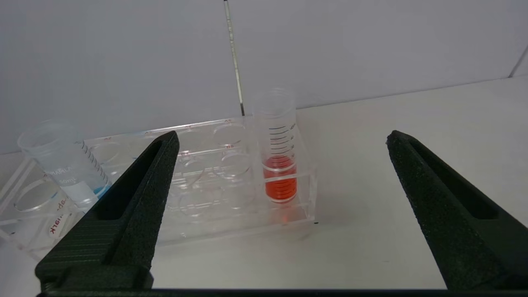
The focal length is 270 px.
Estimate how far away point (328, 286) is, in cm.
21.2
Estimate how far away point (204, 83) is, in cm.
33.5
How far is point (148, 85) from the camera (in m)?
0.326
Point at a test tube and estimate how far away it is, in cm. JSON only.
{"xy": [52, 144], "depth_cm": 16.3}
